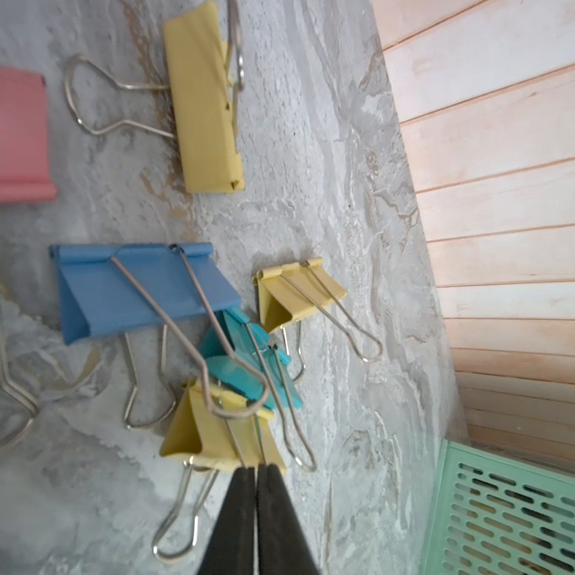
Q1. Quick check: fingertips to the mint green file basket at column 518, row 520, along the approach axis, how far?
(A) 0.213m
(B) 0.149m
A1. B

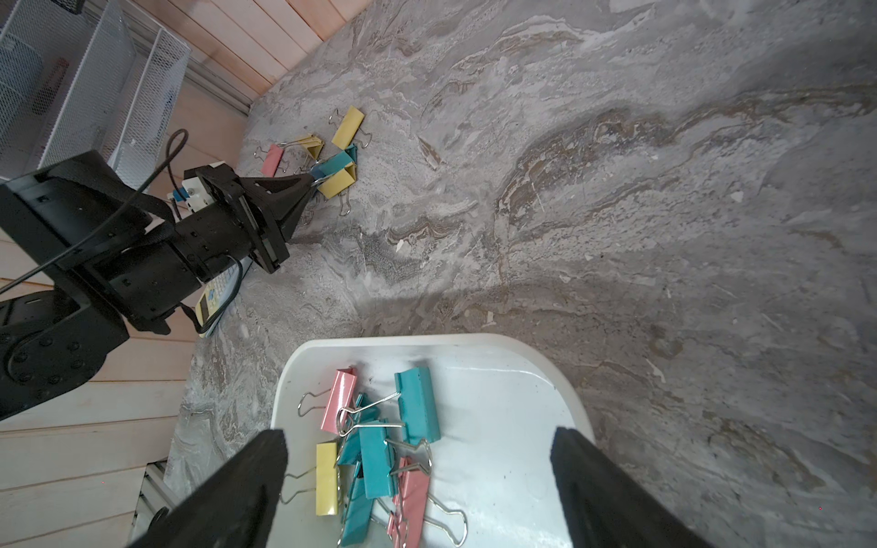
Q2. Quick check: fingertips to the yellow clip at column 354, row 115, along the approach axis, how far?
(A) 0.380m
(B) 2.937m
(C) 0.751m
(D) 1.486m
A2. A

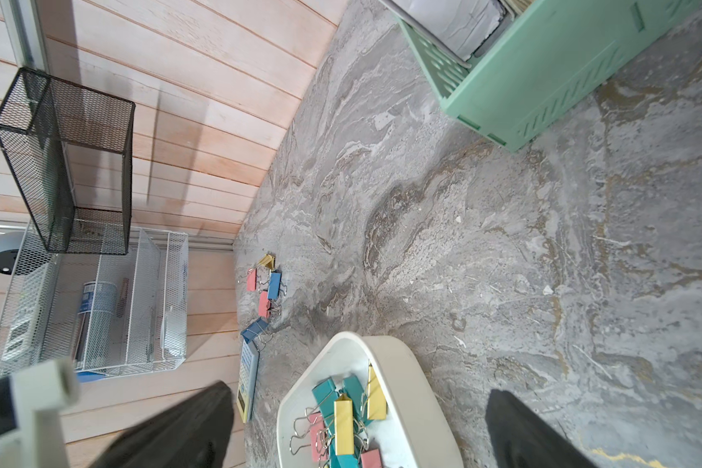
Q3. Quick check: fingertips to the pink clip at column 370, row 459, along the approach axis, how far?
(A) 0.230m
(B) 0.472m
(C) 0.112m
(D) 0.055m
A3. C

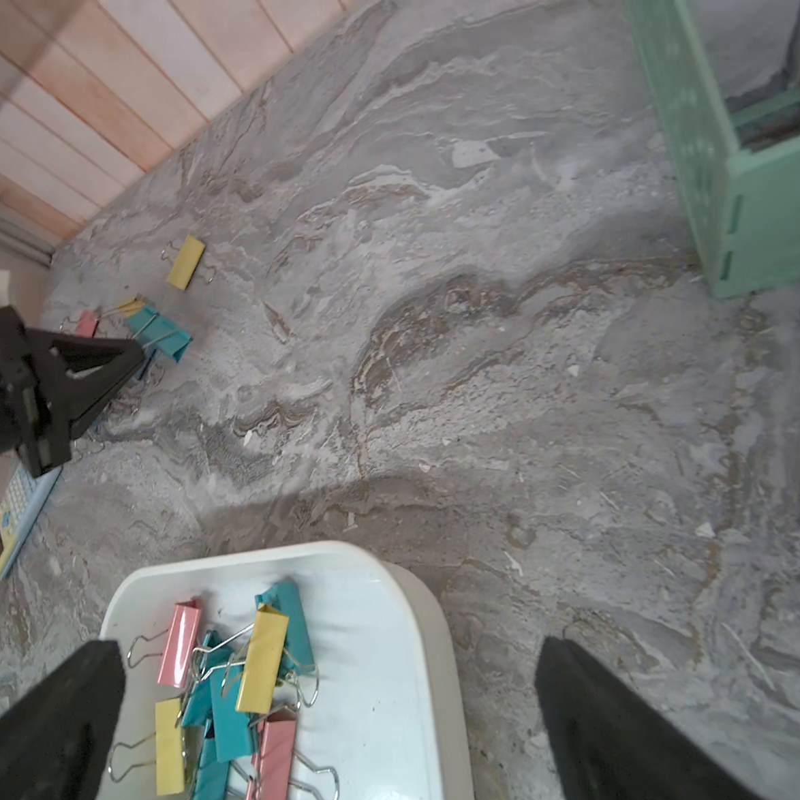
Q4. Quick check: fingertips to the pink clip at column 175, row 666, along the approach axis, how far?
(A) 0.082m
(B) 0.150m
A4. B

